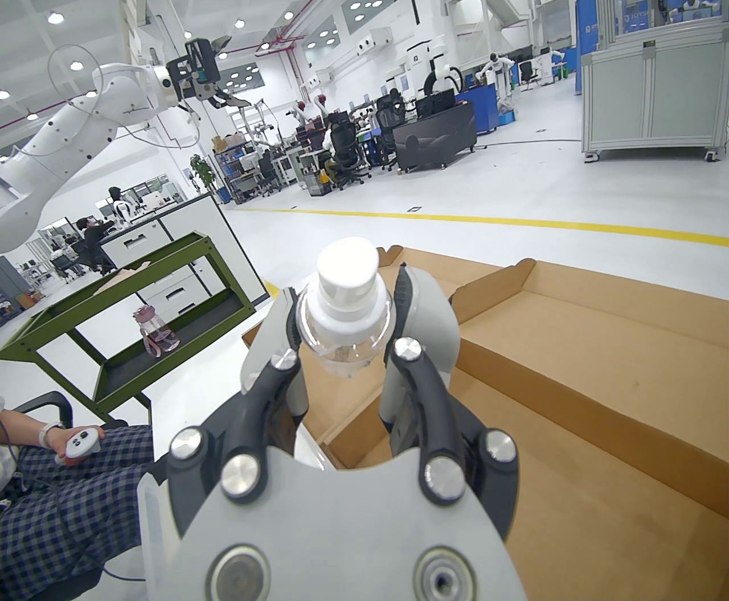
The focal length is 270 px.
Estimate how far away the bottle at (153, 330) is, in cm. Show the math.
True size ≈ 10.6 cm
Endpoints: (143, 339), (164, 322)
Size in the image = √((164 - 143)² + (339 - 322)²) = 27 px
Distance from the camera = focal length × true size / size in the image = 270 × 10.6 / 27 = 106.0 cm
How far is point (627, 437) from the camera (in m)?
0.221
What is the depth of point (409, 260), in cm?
68.0
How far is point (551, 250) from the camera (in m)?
1.440
